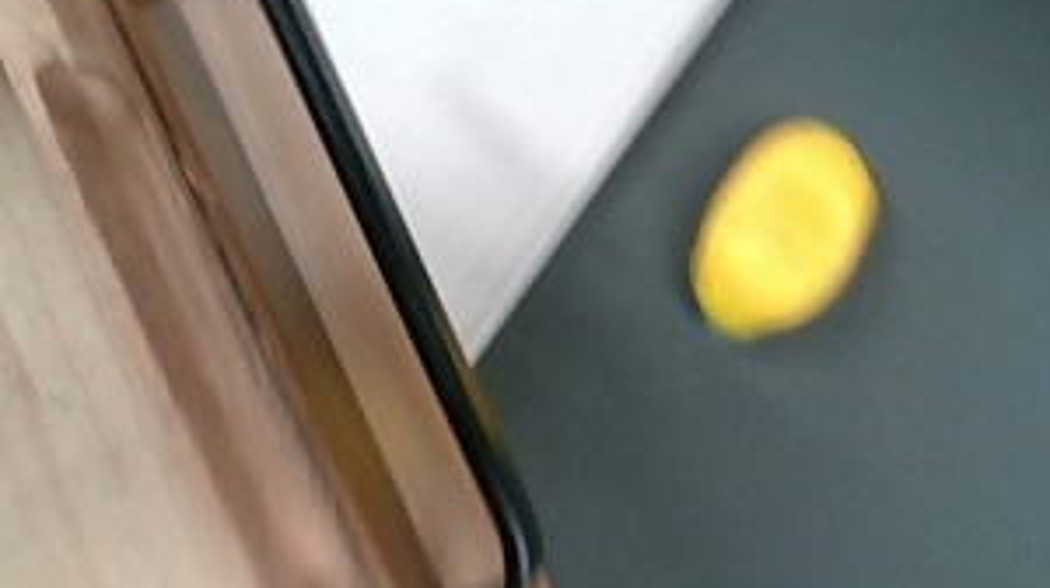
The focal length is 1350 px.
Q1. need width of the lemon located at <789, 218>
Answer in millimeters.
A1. About 59 millimeters, judging by the image.

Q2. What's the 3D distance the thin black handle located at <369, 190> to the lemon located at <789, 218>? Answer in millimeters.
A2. It comes to 277 millimeters.

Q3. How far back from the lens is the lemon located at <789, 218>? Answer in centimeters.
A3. It's 50.2 centimeters away.

